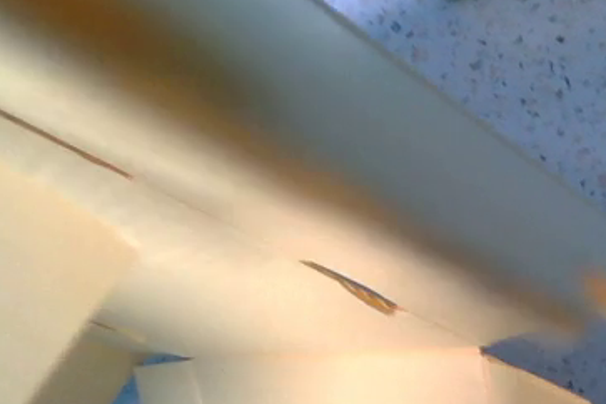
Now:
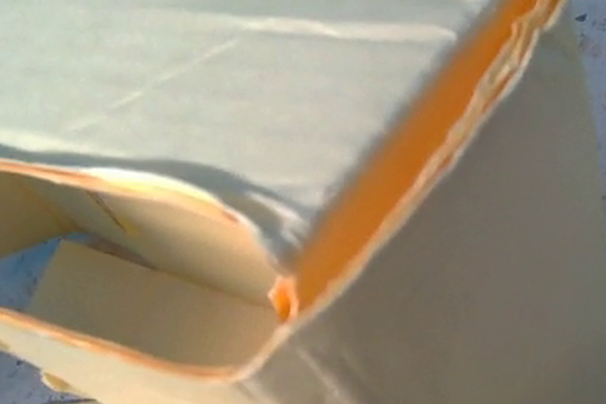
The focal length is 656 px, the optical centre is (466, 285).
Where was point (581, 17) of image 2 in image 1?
[410, 34]
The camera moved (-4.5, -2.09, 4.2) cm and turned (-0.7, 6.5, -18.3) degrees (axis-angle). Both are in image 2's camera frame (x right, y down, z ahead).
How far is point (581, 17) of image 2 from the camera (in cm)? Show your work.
Match in image 1: (410, 34)
Lens distortion: small
With the camera's turn undone = (410, 34) rotated by (0.7, -6.5, 18.3) degrees = (420, 6)
Parallax in x = 420 − 581 = -161 px
Pixels from centre = 420 − 466 = -46 px
Depth = (focal length × move right − pixels from centre × move ahead) ÷ parallax = (656 × (-4.5) − (-46) × 4.2) ÷ (-161) = (-2952 − (-193.2)) ÷ (-161) = -2758.8 ÷ (-161) = 17.1 cm
